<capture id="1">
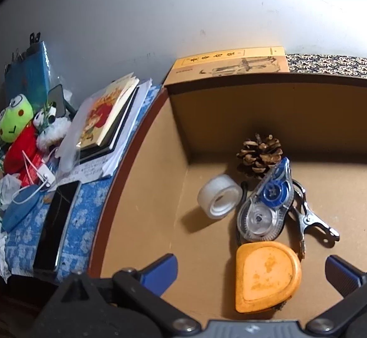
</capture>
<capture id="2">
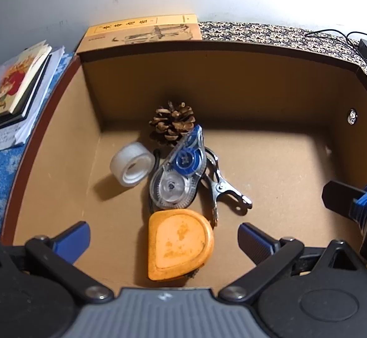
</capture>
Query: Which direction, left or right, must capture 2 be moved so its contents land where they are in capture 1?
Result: Right.
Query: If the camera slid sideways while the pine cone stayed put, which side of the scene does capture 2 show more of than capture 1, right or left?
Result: Right.
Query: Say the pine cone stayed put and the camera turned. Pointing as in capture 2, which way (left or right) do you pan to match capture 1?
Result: Left.
